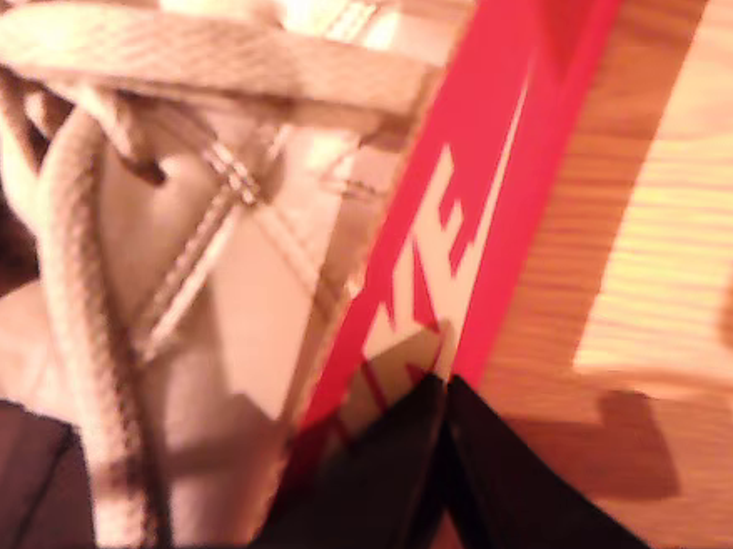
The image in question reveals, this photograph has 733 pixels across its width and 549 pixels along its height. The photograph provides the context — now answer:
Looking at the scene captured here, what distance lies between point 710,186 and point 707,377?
4.4cm

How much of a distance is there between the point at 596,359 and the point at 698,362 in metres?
0.02

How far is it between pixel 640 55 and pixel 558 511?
0.13 meters

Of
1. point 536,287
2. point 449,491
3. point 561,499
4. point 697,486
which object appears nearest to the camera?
point 561,499

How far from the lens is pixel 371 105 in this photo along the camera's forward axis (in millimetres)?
143

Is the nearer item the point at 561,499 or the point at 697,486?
the point at 561,499

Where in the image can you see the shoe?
[172,134]

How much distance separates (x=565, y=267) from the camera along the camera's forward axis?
173 millimetres

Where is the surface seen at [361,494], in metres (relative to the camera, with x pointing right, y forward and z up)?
(0.000, 0.091, -0.026)

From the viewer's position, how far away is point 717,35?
0.17 meters

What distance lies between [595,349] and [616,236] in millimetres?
27

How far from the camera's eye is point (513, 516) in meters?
0.09

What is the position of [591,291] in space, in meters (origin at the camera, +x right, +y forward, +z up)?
(0.051, 0.170, -0.004)

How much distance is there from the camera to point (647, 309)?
0.17m

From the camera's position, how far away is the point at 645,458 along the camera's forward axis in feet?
0.52

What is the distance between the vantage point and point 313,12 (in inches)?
6.67

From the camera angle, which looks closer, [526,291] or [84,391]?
[84,391]

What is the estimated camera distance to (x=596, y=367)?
0.542ft
